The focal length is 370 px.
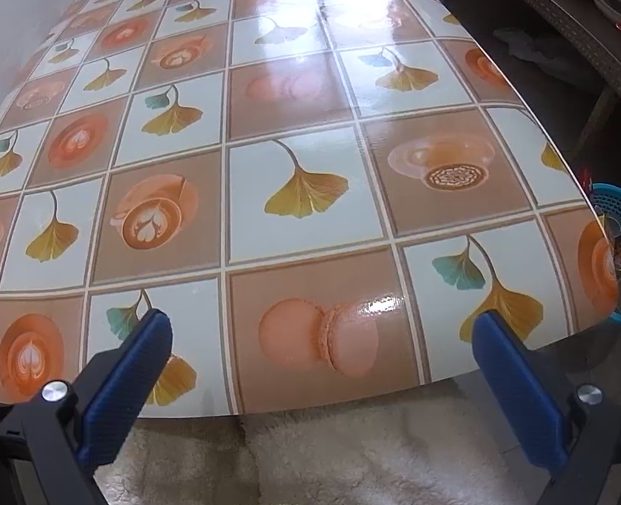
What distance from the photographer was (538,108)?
876mm

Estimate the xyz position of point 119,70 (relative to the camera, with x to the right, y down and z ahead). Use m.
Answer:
(-0.214, -0.194, 0.337)

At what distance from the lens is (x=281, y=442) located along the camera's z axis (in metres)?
0.221

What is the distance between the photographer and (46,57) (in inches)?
15.18

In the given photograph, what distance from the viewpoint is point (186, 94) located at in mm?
298

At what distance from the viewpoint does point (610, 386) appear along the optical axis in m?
0.559

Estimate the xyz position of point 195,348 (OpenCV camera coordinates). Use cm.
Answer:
(-6.3, 5.4, 19.5)

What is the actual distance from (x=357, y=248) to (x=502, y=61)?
1.142 metres

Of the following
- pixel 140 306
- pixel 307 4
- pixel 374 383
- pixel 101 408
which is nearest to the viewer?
pixel 101 408

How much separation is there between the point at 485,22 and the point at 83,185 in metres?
1.311

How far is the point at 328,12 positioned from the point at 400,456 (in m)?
0.412

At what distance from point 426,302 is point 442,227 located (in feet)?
0.158

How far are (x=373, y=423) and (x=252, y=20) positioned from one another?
1.307 ft

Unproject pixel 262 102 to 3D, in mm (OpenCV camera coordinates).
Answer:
(-39, -120, 282)

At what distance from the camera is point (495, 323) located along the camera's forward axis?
10.0 cm

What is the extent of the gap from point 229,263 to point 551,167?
23.2 centimetres

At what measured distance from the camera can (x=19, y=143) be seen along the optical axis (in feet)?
0.967

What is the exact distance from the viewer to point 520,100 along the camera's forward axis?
0.261 m

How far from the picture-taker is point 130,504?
7.12 inches

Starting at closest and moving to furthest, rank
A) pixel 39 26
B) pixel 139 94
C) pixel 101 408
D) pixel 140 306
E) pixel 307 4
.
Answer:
pixel 101 408
pixel 140 306
pixel 139 94
pixel 307 4
pixel 39 26

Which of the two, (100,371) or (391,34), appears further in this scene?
(391,34)

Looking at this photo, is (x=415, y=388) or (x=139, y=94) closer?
(x=415, y=388)

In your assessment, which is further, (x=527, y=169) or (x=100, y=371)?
(x=527, y=169)
